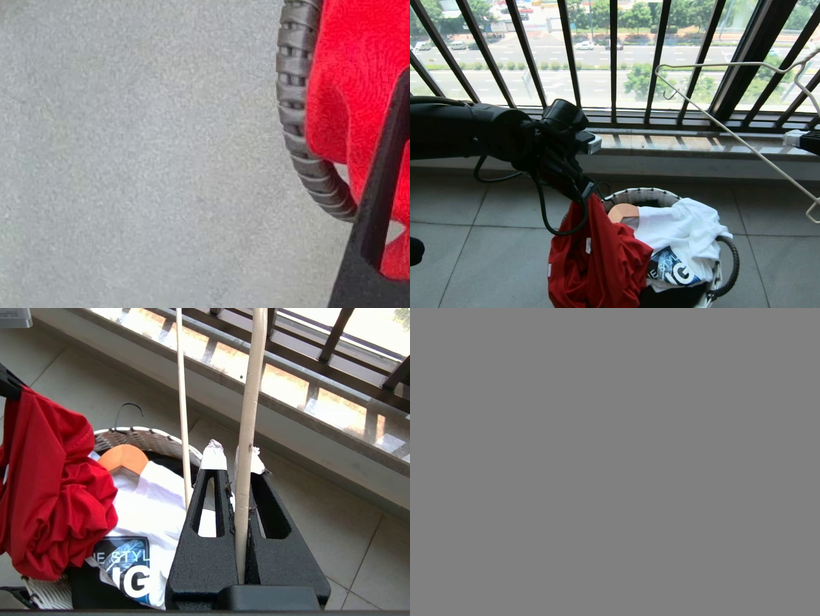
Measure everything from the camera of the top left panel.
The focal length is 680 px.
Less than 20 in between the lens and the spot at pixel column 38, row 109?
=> no
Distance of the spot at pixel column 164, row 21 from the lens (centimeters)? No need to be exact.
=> 61
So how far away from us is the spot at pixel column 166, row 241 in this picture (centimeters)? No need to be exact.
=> 72
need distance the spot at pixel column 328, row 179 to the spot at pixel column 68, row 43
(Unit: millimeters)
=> 456
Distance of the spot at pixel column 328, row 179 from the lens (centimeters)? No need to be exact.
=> 22
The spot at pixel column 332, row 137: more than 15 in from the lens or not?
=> no
